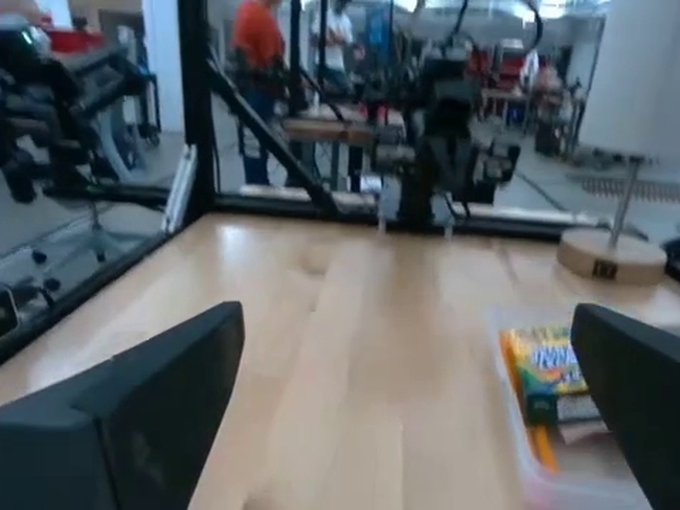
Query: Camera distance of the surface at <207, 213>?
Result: Maybe 72.9 cm.
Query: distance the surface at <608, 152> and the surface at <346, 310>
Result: About 34.9 cm apart.
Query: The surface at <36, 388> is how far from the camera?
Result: Roughly 34.4 cm from the viewpoint.
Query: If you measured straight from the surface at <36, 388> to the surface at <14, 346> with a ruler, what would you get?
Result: They're about 6.2 cm apart.
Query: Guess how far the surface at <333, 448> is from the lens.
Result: That's 30.4 cm.
